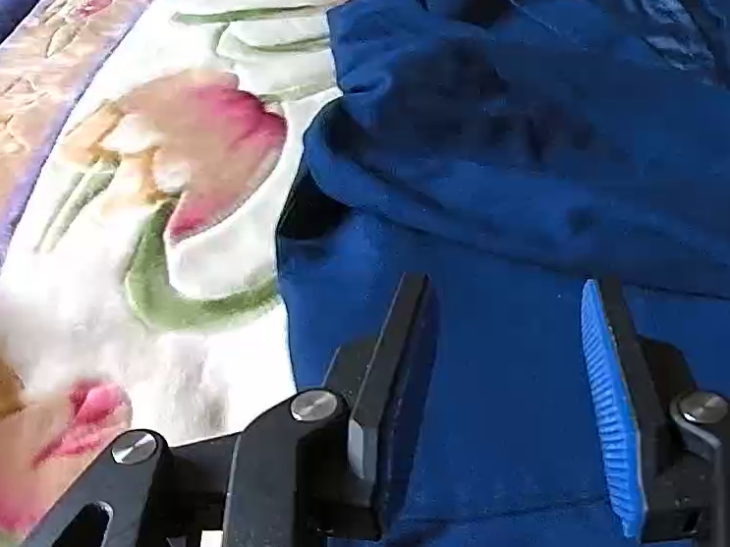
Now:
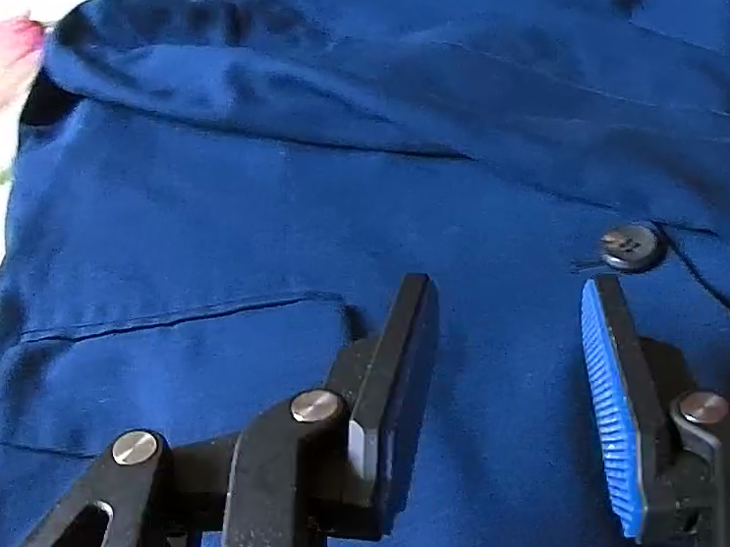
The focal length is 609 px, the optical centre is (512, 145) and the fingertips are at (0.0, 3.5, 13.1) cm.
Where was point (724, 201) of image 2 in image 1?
out of view
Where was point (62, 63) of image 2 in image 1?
[337, 172]
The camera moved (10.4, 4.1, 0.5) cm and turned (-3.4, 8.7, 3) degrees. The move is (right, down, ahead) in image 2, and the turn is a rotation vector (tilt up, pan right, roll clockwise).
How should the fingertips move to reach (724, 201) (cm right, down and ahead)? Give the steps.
Match in image 1: out of view, so can't triangulate
Depth by eye: about 20.4 cm
Right of the camera: about 7.4 cm
Down from the camera: about 2.0 cm
From the fingertips = (right, down, depth) - fingertips = (7.4, 2.0, 20.4) - (0.0, 3.5, 13.1) = (7.4, -1.5, 7.3) cm
Between the fingers? no
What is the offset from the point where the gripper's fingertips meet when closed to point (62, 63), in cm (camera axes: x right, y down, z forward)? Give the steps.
Match in image 1: (337, 172)
Lens distortion: too large to triangulate
Depth by eye: about 23.2 cm
Right of the camera: about -21.6 cm
Down from the camera: about -3.9 cm
From the fingertips = (right, down, depth) - fingertips = (-21.6, -3.9, 23.2) - (0.0, 3.5, 13.1) = (-21.6, -7.4, 10.1) cm
Between the fingers? no
